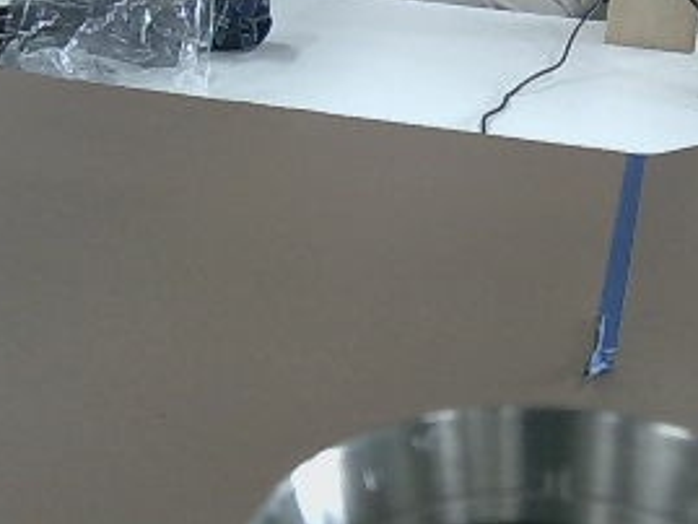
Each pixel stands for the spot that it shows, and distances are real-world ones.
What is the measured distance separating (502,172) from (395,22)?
691 mm

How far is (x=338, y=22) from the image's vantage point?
128.0cm

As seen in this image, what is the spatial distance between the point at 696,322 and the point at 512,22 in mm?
867

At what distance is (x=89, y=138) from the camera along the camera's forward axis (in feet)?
2.15

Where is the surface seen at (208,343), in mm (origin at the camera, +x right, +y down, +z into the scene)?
(-53, 31, 466)

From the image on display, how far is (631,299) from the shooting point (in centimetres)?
50.7

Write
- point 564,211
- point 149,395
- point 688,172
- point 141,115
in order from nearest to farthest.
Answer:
point 149,395
point 564,211
point 688,172
point 141,115

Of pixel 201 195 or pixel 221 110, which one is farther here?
pixel 221 110

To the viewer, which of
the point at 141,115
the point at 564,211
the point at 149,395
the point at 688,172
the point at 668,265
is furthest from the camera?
the point at 141,115

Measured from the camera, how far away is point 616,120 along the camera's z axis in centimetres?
102.3

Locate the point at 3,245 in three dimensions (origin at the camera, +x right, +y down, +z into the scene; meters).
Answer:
(-0.151, -0.008, 0.539)

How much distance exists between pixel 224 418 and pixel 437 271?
0.14 metres

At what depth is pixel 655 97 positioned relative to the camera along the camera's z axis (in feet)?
3.56

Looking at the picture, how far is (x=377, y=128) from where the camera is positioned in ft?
2.25

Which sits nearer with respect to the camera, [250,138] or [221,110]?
[250,138]

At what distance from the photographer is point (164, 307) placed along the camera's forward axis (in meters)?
0.49

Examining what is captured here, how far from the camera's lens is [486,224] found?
574 millimetres

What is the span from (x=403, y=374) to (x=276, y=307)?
7.1cm

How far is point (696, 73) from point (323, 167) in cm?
64.3

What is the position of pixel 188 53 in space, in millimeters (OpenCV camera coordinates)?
(-136, -178, 1035)

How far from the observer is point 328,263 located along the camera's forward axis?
0.53m

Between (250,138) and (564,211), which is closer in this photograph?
(564,211)

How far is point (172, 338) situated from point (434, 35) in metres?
0.83
